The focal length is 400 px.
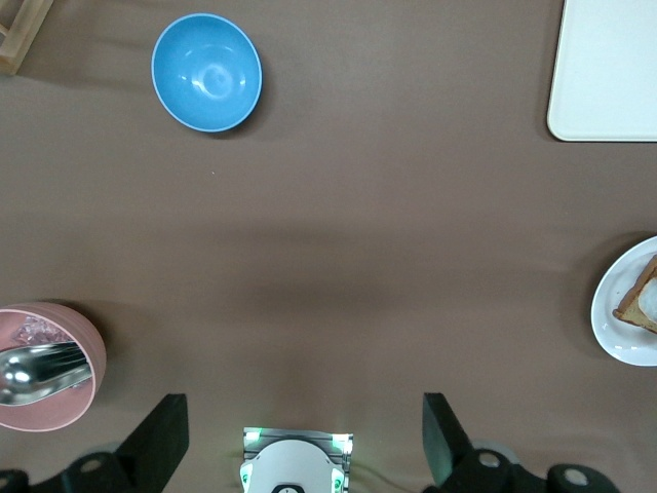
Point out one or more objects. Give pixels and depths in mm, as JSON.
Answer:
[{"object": "pink bowl", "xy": [62, 395], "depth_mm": 620}]

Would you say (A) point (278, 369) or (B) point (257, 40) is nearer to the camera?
(B) point (257, 40)

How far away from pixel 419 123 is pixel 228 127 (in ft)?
0.848

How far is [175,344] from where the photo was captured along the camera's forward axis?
644 millimetres

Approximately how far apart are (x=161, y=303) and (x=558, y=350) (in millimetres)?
652

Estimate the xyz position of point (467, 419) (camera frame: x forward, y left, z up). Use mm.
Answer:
(692, -237, -295)

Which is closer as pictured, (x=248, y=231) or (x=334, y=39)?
(x=334, y=39)

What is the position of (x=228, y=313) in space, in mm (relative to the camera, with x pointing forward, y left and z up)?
(630, 164, -99)

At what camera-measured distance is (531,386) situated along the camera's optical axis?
67.4 cm

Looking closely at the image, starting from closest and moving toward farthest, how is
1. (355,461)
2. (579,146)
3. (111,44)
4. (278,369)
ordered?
(111,44)
(579,146)
(278,369)
(355,461)

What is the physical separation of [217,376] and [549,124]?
0.638m

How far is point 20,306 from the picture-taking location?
546mm

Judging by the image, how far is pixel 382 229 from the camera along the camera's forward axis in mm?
594

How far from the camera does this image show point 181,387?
668mm

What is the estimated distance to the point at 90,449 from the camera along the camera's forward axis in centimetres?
70.2

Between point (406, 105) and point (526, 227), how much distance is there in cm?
25.7

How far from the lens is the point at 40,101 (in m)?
0.538

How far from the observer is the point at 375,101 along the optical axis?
0.543 m
